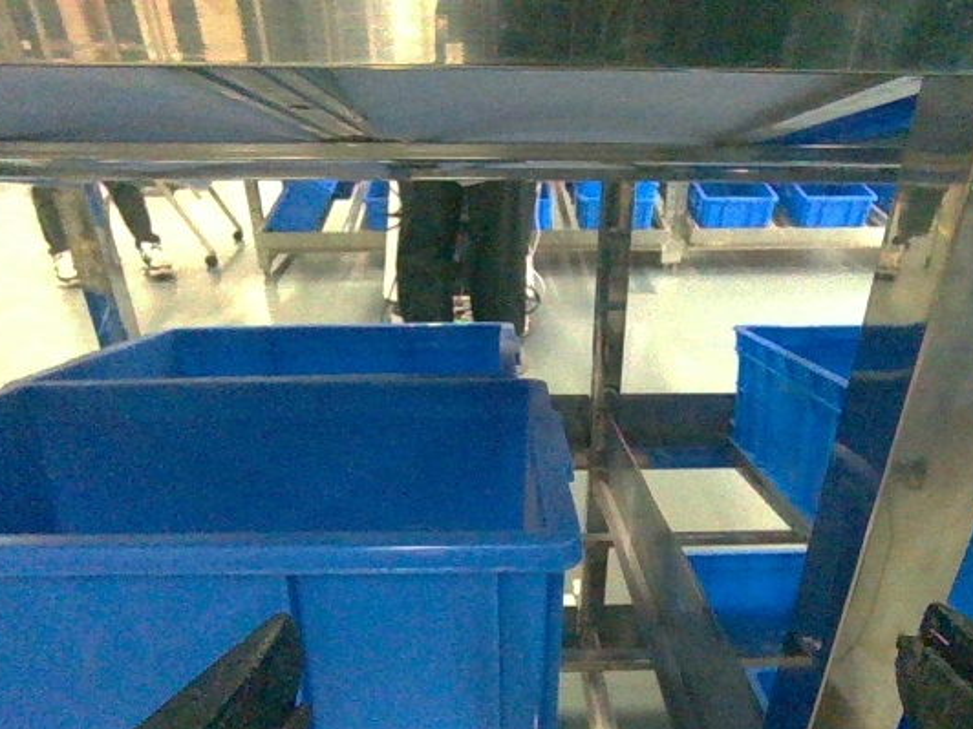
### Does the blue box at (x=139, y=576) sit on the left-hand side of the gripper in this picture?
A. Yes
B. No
A.

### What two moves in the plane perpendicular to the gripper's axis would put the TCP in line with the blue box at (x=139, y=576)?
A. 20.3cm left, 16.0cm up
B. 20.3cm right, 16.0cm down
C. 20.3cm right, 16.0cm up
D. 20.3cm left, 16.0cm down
D.

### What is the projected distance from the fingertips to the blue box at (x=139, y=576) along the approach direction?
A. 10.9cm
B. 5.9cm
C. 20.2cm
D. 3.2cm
C.

